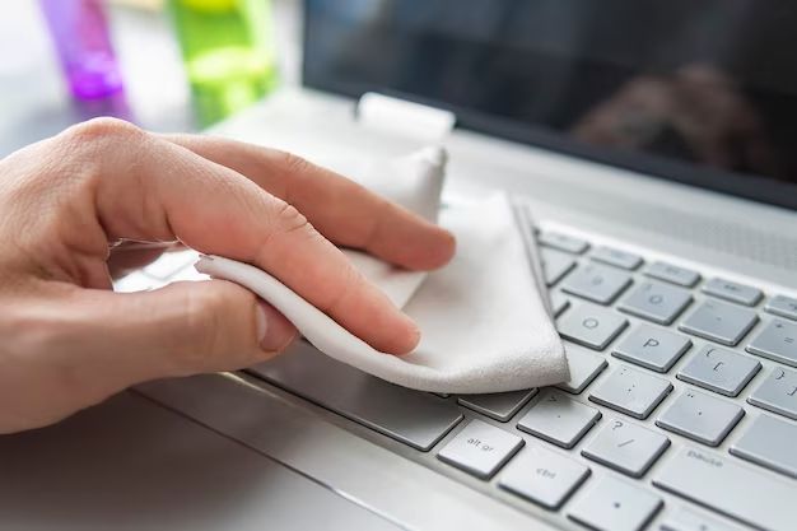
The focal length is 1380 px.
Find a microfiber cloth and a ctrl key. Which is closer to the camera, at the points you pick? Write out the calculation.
Microfiber cloth: pixel (446, 301), depth: about 34.6 cm
Ctrl key: pixel (543, 476), depth: about 29.6 cm
Comparison: 29.6 < 34.6
Answer: ctrl key
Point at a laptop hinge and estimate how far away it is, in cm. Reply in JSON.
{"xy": [404, 117], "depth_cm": 44.6}
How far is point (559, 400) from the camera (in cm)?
31.7
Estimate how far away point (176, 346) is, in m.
0.291
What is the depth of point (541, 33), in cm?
42.2
